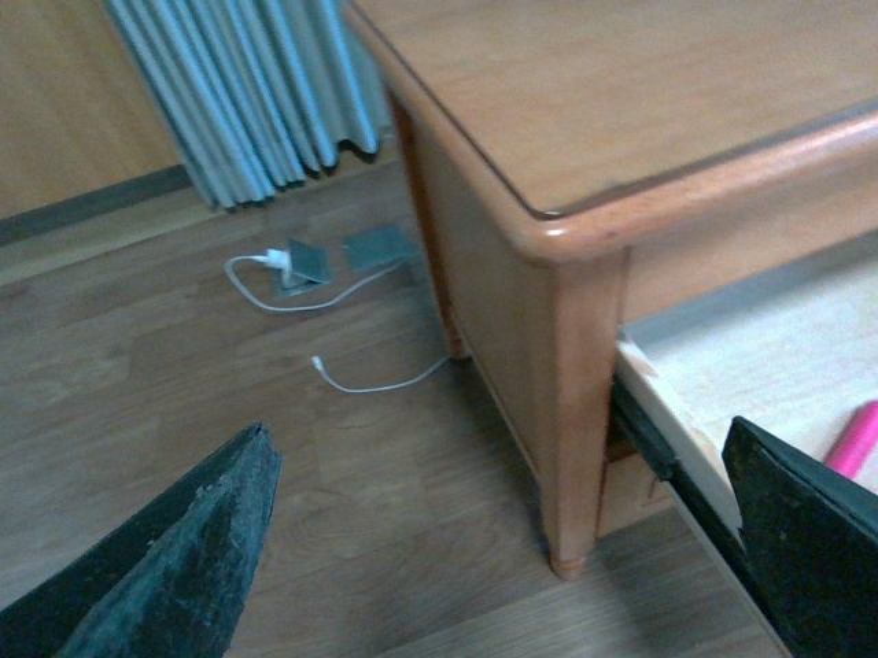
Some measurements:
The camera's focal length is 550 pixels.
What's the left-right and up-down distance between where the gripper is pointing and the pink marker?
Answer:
right 254 mm; down 165 mm
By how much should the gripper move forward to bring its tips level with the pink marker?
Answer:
approximately 183 mm
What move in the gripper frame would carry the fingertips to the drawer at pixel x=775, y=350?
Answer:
right 242 mm; down 144 mm; forward 267 mm
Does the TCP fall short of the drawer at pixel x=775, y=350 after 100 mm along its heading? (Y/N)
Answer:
Y
